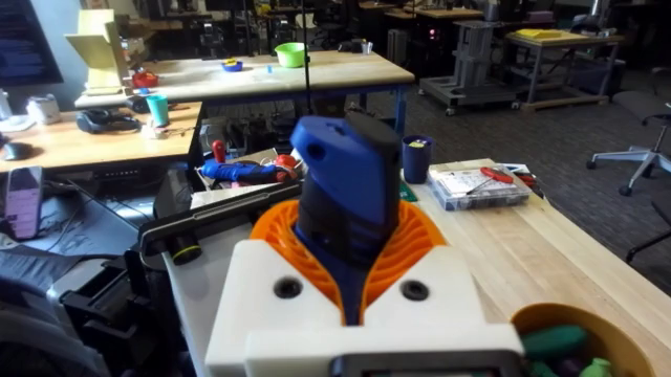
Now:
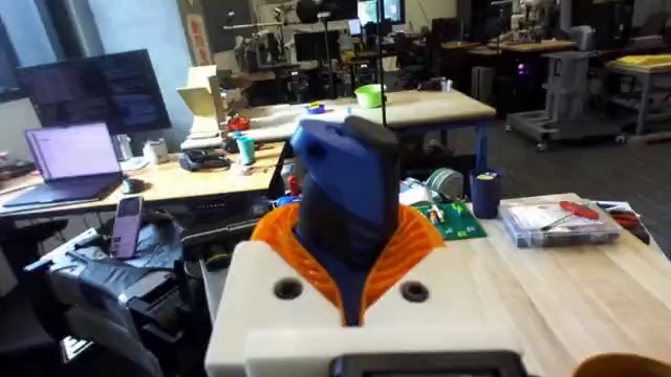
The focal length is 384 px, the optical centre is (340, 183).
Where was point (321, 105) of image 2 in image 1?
[239, 62]
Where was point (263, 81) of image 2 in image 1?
[168, 30]
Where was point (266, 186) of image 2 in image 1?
[186, 152]
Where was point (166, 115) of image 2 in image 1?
[55, 67]
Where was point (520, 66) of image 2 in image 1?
[431, 31]
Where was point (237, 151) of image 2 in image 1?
[147, 111]
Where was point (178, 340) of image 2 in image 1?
[132, 336]
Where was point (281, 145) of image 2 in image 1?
[198, 105]
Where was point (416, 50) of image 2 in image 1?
[333, 8]
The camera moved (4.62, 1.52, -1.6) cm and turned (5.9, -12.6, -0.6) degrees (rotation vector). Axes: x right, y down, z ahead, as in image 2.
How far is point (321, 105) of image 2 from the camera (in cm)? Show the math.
Same point in image 1: (239, 62)
Lens distortion: small
Without the rotation = (239, 62) rotated by (-5.9, 12.6, 0.6) degrees = (328, 107)
Parallax in x = 328 − 321 = 7 px, too small to triangulate
Depth ≈ 261.3 cm
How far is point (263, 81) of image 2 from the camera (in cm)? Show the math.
Same point in image 1: (168, 30)
Lens distortion: small
Without the rotation = (168, 30) rotated by (-5.9, 12.6, 0.6) degrees = (267, 82)
Parallax in x = 267 − 263 = 4 px, too small to triangulate
Depth ≈ 424.8 cm
